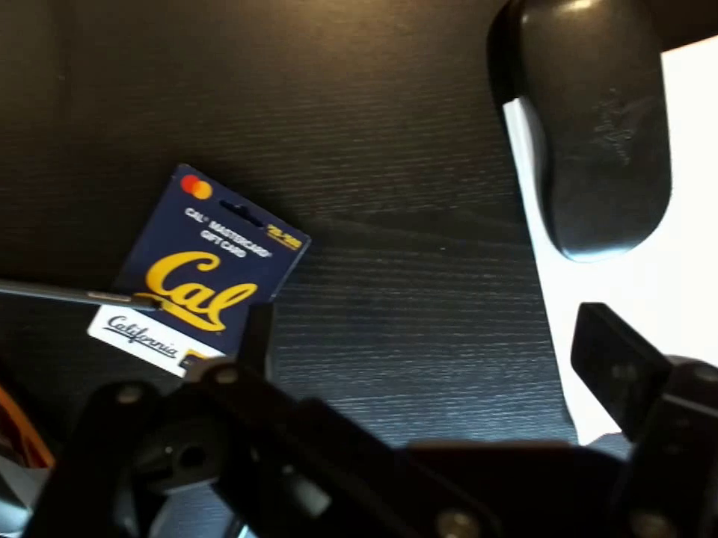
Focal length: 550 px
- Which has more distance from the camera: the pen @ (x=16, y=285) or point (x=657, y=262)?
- point (x=657, y=262)
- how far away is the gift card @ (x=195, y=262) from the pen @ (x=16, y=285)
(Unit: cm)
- 11.2 cm
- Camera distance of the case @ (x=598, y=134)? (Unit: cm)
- 31.9 cm
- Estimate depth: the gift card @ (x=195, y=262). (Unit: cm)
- 34.6 cm
